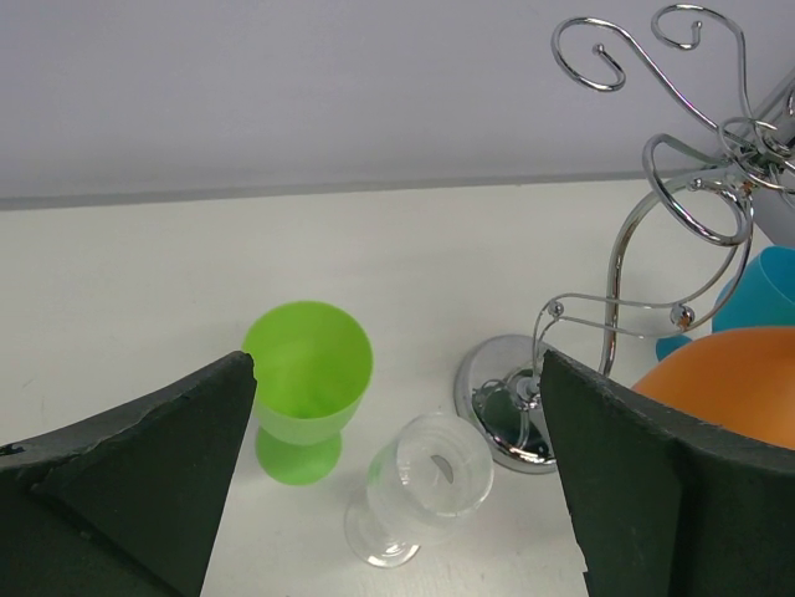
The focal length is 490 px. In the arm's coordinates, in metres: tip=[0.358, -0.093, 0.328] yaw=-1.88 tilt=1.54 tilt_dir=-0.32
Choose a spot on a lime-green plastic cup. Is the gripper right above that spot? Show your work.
Lime-green plastic cup: pixel (311, 351)
Spot straight below the gripper: (319, 556)
Gap right in the picture ≈ -0.028 m
Gap up in the picture ≈ 0.116 m
Picture right, in the arm's axes = (cos(yaw), sin(yaw)) = (cos(-1.88), sin(-1.88)) = (-0.304, -0.953)
Picture up, in the arm's axes = (-sin(yaw), cos(yaw)) = (0.953, -0.304)
Move = gap right · picture right + gap up · picture up = -0.028 · (-0.304, -0.953) + 0.116 · (0.953, -0.304) = (0.119, -0.009) m
Target = tip + move = (0.358, -0.093) + (0.119, -0.009) = (0.477, -0.102) m
Length of the move = √(0.119² + (-0.009)²) = 0.119 m
Lined up (within 0.02 m)? 0.119 ≥ 0.02, so no
